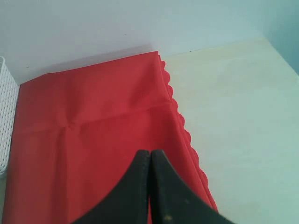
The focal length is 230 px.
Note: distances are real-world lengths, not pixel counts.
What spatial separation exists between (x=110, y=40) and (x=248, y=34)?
32.1cm

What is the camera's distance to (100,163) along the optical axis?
1.252 ft

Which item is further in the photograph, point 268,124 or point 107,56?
point 107,56

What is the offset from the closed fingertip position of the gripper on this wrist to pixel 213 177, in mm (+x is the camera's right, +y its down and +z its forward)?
(102, 85, 247)

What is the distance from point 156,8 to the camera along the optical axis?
438 mm

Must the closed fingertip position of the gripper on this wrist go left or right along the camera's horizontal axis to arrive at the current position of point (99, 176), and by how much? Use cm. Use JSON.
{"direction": "left", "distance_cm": 7.9}

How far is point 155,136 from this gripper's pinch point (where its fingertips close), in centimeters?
28.3

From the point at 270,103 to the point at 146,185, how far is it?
42.9 centimetres

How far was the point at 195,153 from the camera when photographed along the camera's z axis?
15.23 inches

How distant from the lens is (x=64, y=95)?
0.453 m

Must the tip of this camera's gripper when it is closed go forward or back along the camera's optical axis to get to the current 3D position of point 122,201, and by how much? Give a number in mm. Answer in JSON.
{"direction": "back", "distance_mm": 48}

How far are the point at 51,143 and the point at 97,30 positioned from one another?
226 mm

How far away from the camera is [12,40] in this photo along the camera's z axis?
0.426 meters

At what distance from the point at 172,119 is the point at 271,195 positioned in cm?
18.8

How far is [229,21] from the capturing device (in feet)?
1.645

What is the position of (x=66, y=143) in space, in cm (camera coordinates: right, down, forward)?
(-14.3, 7.0, 40.4)

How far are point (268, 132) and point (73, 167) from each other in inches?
13.31

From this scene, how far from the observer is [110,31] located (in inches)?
18.05

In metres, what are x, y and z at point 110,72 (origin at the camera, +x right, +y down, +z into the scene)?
(-0.078, -0.063, 0.469)

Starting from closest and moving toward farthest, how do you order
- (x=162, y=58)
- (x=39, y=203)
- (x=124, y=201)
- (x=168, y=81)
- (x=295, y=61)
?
(x=124, y=201)
(x=39, y=203)
(x=168, y=81)
(x=162, y=58)
(x=295, y=61)

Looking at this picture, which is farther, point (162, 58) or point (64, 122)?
point (162, 58)

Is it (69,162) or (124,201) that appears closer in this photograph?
(124,201)

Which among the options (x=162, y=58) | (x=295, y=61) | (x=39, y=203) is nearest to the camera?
(x=39, y=203)

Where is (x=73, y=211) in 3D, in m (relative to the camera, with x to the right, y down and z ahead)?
(-0.109, 0.158, 0.339)

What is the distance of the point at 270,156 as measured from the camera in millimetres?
382

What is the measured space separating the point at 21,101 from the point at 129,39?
9.84 inches

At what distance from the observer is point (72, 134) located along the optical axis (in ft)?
1.357
